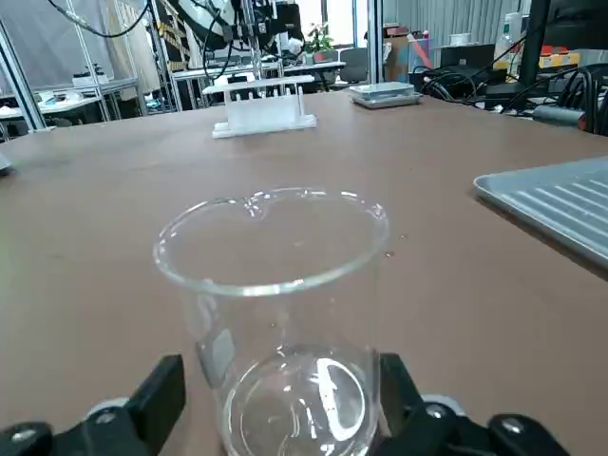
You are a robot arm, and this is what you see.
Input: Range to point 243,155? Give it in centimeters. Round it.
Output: Maybe 63 cm.
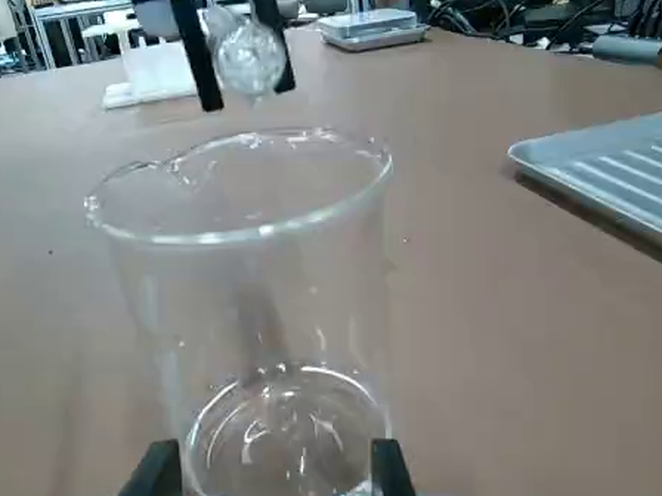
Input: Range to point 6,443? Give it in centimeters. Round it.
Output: Maybe 21 cm.
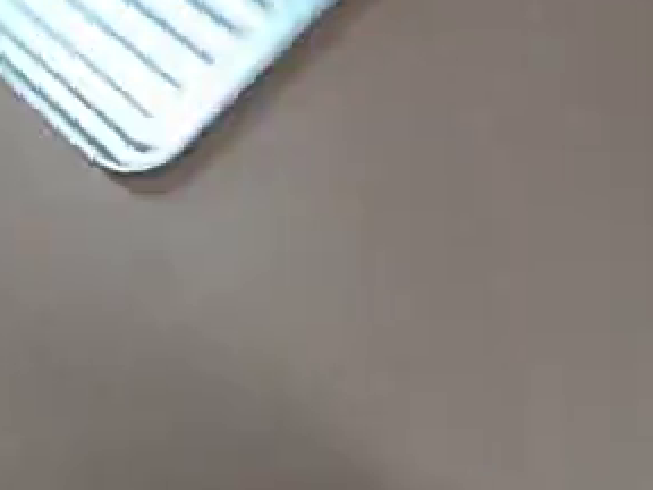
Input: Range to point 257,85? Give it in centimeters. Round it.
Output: Maybe 42 cm.
